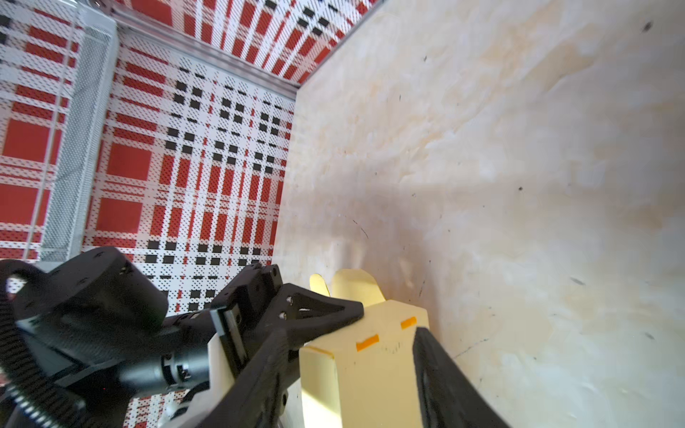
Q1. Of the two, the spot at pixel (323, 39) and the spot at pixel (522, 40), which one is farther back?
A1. spot at pixel (323, 39)

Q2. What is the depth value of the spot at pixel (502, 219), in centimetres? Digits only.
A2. 18.9

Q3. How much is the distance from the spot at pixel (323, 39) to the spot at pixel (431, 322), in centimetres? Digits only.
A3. 58.0

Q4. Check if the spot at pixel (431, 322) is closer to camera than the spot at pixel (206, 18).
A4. Yes.

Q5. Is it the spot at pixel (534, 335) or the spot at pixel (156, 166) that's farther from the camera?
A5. spot at pixel (156, 166)

